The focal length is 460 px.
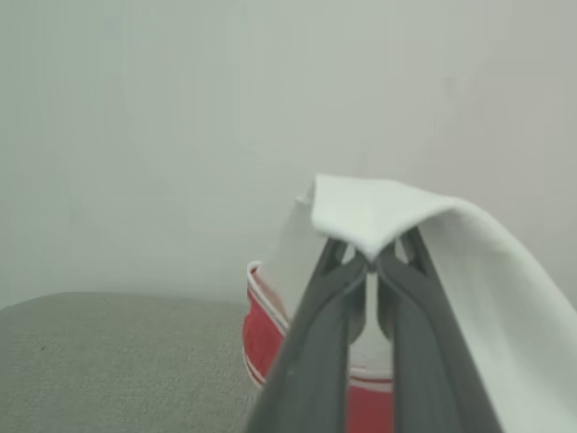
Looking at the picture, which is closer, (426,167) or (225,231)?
(426,167)

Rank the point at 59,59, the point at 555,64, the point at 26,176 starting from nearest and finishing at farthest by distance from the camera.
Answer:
the point at 555,64 < the point at 59,59 < the point at 26,176

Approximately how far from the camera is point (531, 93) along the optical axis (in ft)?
1.493

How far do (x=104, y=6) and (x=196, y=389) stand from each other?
376mm

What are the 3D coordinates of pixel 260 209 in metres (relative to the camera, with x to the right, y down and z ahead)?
(-0.030, -0.009, 0.540)

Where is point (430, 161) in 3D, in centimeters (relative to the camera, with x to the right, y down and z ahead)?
(16.0, -6.1, 49.6)

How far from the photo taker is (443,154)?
19.35 inches

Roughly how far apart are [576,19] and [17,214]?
66.1cm

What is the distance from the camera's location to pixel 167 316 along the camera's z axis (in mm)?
481

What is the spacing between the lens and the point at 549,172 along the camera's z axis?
19.14 inches

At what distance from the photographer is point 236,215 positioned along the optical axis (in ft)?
1.792

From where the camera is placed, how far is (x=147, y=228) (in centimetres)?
56.5

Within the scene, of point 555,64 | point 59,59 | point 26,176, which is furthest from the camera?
point 26,176

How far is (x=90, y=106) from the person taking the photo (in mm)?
516

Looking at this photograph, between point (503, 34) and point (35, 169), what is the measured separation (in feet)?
1.750

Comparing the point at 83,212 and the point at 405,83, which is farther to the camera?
the point at 83,212

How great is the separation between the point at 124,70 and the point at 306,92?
0.629 ft

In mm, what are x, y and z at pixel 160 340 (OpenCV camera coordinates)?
(-111, 109, 446)

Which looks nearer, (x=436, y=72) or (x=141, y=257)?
(x=436, y=72)

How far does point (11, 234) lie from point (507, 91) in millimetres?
590

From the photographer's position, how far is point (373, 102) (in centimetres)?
47.9

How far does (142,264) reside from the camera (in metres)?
0.584

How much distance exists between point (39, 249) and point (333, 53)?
0.412 meters
